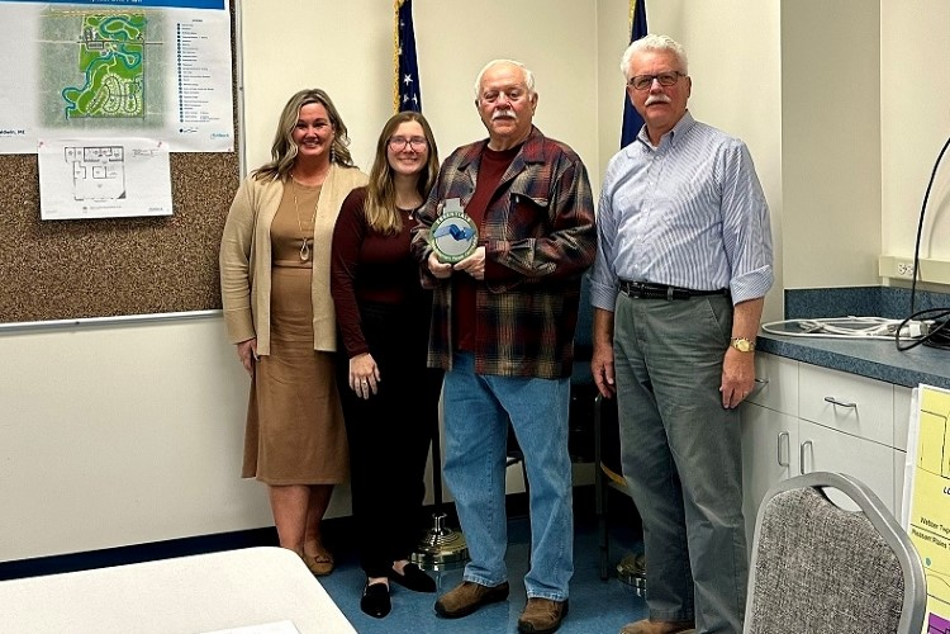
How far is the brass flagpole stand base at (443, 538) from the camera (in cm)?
389.5
